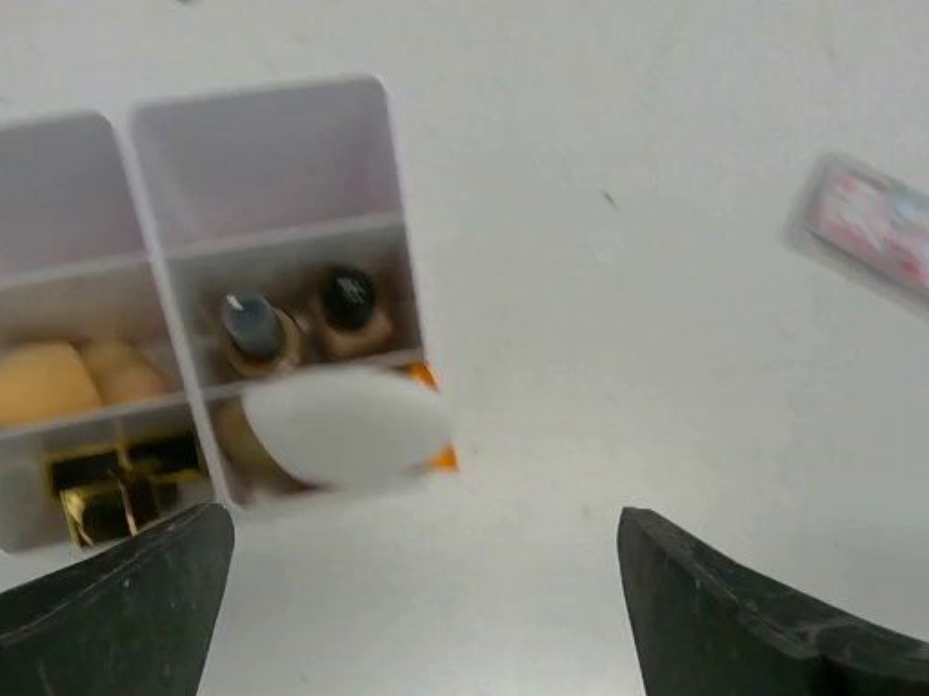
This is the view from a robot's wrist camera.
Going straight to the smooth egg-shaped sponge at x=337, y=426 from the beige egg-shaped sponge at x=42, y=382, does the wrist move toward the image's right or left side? Right.
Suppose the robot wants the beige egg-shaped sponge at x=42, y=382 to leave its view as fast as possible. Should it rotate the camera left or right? Right.
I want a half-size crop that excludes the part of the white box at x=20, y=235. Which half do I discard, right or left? Left.
